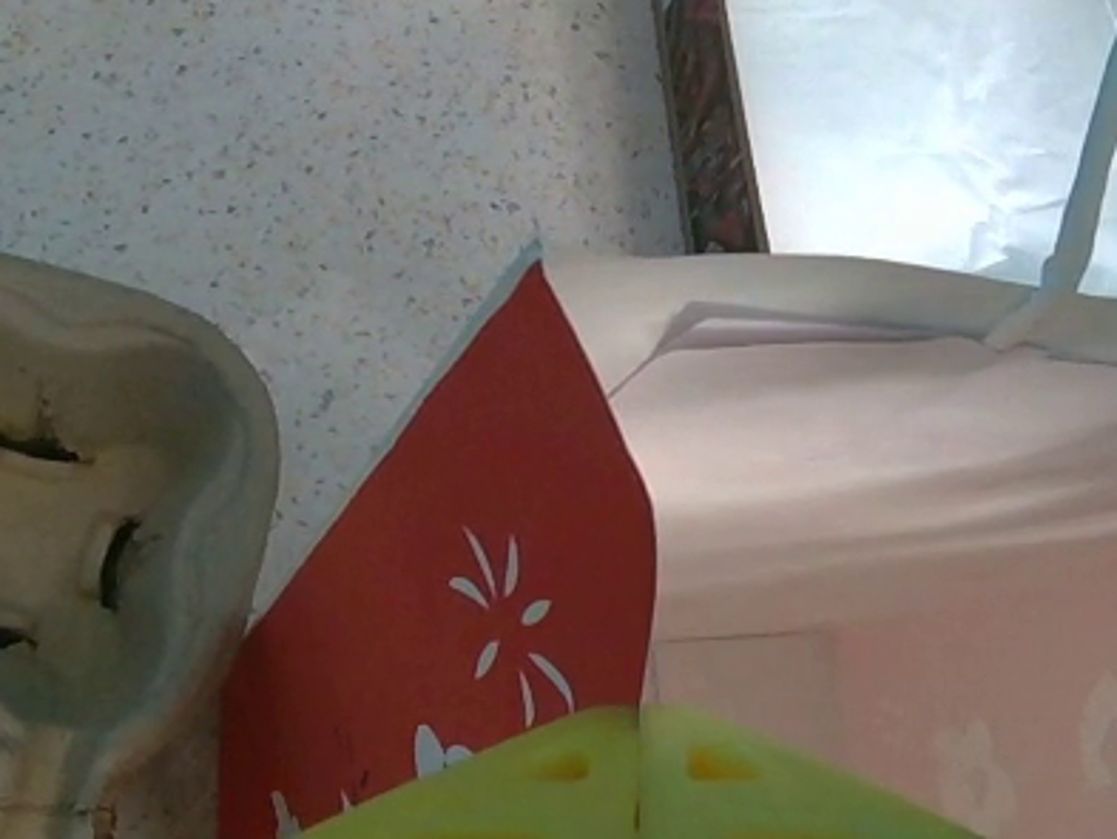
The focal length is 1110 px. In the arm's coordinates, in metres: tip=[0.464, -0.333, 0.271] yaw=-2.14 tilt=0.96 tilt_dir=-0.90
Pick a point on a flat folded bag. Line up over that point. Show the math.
Flat folded bag: pixel (936, 78)
Spot straight below the gripper: (264, 818)
Error right in the picture ≈ 0.227 m
Error up in the picture ≈ 0.289 m
Picture right, in the arm's axes = (cos(yaw), sin(yaw)) = (cos(-2.14), sin(-2.14)) = (-0.539, -0.842)
Picture up, in the arm's axes = (-sin(yaw), cos(yaw)) = (0.842, -0.539)
Move = error right × picture right + error up × picture up = 0.227 × (-0.539, -0.842) + 0.289 × (0.842, -0.539) = (0.121, -0.347) m
New position = tip + move = (0.464, -0.333) + (0.121, -0.347) = (0.585, -0.680) m
Distance to move = √(0.121² + (-0.347)²) = 0.367 m
Lined up already (within 0.02 m)? 0.367 ≥ 0.02, so no
